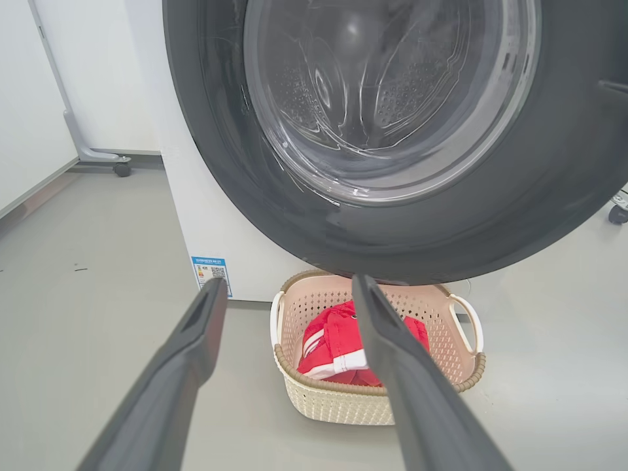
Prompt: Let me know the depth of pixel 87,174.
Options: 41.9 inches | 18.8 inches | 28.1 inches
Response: 41.9 inches

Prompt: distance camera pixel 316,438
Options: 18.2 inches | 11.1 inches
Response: 18.2 inches

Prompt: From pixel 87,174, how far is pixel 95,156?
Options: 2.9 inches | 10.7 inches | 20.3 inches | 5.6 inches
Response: 2.9 inches

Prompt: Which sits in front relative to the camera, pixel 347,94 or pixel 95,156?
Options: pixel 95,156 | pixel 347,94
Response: pixel 347,94

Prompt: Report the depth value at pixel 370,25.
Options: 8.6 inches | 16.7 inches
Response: 16.7 inches

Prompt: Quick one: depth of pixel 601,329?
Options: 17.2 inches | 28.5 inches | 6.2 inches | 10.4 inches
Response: 28.5 inches

